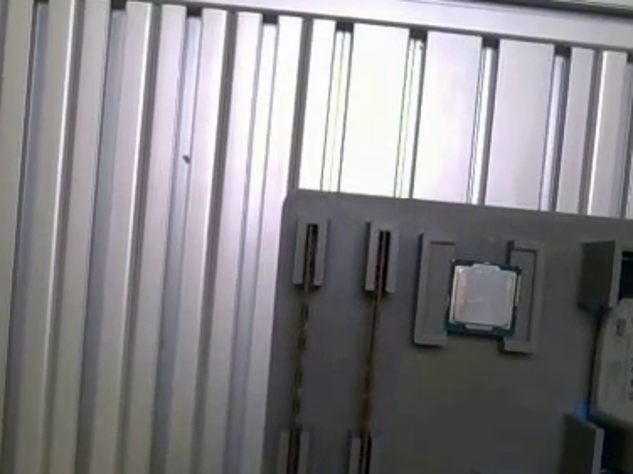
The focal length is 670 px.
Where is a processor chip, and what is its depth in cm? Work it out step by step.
Pixel: (485, 288)
Endpoints: (479, 333), (487, 263)
Apparent size = √((487 − 479)² + (333 − 263)²) = 70 px
Actual size ≈ 3.6 cm
Distance from the camera = focal length × actual size ÷ apparent size = 670 × 3.6 ÷ 70 = 34.5 cm
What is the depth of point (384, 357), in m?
0.351
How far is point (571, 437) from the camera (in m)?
0.347
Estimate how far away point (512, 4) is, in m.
0.355
